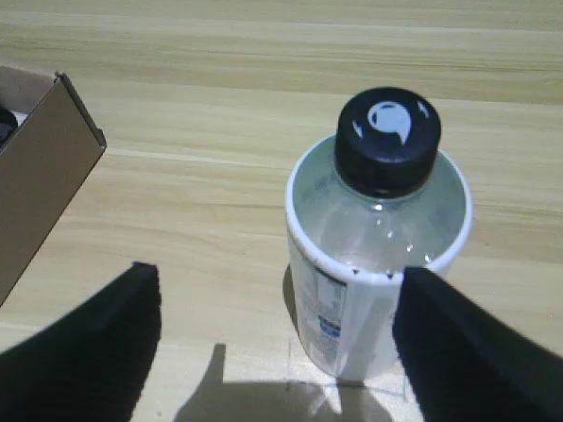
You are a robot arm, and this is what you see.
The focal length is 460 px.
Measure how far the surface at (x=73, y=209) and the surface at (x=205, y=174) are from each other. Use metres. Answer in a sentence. My estimate is 0.102 m.
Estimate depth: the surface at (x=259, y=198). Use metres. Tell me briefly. Roughly 0.347 m.
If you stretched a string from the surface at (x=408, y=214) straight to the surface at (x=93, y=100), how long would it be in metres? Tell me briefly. 0.350 m
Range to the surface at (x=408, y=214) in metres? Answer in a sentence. Its depth is about 0.147 m.
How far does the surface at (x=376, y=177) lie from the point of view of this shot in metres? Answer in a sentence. It's roughly 0.134 m from the lens.
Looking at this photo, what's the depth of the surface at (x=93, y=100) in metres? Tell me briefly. Estimated at 0.411 m.
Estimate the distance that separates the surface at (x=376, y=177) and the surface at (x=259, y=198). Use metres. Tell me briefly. 0.217 m or so.
